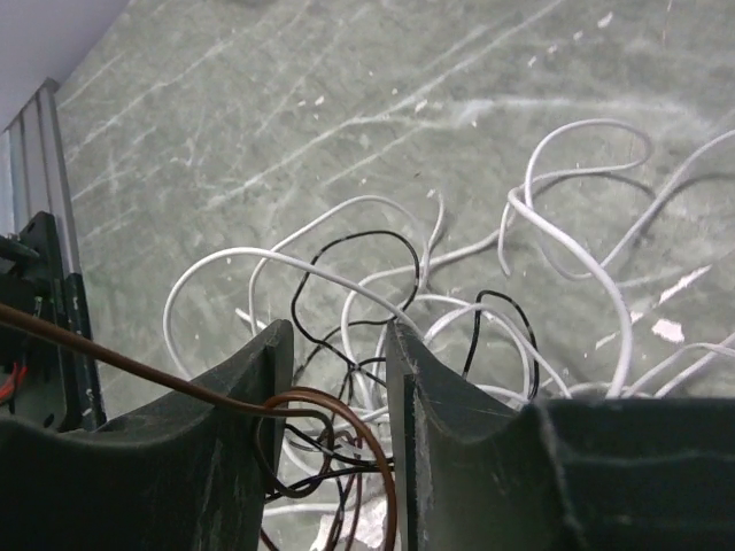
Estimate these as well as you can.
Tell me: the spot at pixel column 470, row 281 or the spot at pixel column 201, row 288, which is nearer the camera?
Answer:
spot at pixel column 470, row 281
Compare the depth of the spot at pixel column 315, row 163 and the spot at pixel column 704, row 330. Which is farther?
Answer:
spot at pixel column 315, row 163
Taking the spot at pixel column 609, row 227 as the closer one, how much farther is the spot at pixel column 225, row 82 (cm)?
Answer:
15.9
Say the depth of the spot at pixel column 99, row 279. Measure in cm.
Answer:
33.9
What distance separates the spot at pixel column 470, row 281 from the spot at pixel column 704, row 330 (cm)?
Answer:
7.8
